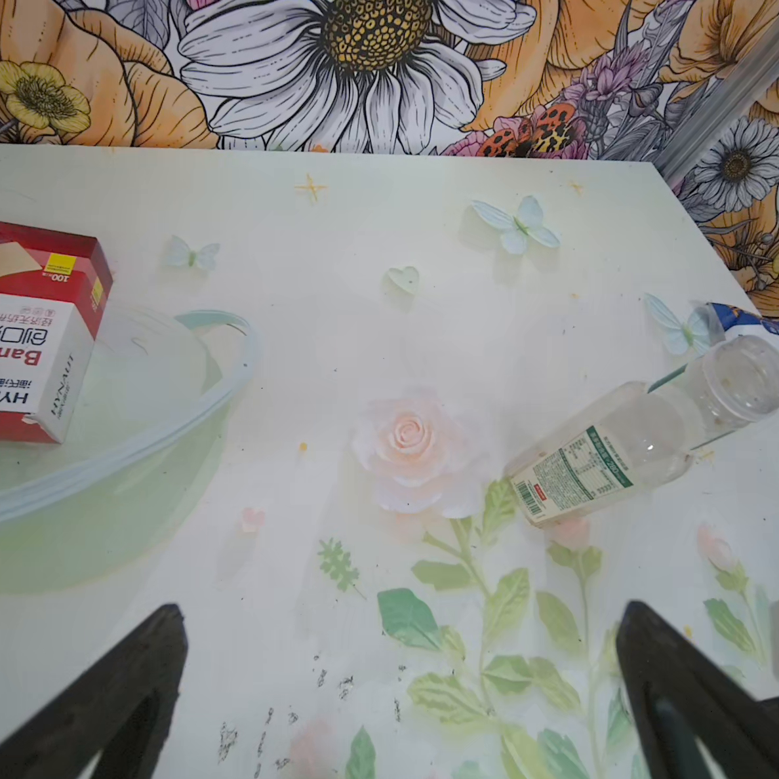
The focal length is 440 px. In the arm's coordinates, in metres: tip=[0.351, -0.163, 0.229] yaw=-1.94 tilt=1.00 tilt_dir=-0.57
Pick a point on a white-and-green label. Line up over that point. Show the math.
White-and-green label: at (576, 475)
Going straight down, the gripper lands at: (305, 634)
Error right in the picture ≈ 0.166 m
Error up in the picture ≈ 0.090 m
Picture right, in the arm's axes = (cos(yaw), sin(yaw)) = (cos(-1.94), sin(-1.94)) = (-0.361, -0.933)
Picture up, in the arm's axes = (-sin(yaw), cos(yaw)) = (0.933, -0.361)
Move = error right × picture right + error up × picture up = 0.166 × (-0.361, -0.933) + 0.090 × (0.933, -0.361) = (0.024, -0.187) m
Goal = tip + move = (0.351, -0.163) + (0.024, -0.187) = (0.375, -0.350) m
Length of the move = √(0.024² + (-0.187)²) = 0.189 m
Lined up to begin with (within 0.02 m)? 0.189 ≥ 0.02, so no
